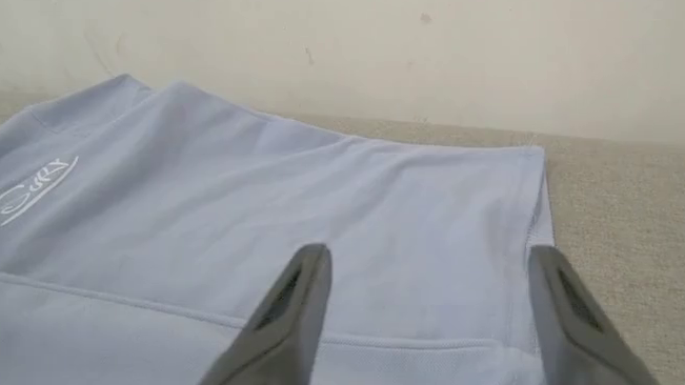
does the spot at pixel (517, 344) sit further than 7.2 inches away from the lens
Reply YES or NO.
YES
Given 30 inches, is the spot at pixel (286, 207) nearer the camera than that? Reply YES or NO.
YES
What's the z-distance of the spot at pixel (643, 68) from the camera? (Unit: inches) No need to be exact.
17
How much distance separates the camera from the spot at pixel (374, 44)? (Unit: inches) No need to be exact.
21
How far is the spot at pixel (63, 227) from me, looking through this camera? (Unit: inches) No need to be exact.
13
